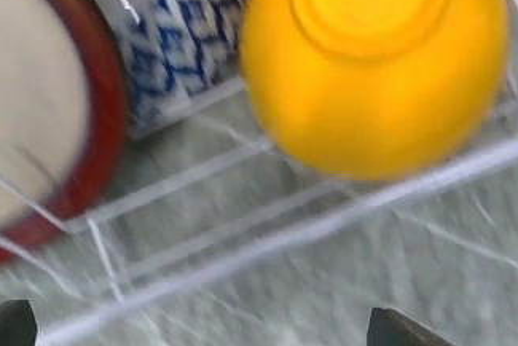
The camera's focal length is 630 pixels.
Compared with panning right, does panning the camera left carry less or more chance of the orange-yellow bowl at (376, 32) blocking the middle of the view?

Less

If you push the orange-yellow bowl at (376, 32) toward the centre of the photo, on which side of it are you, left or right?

Right

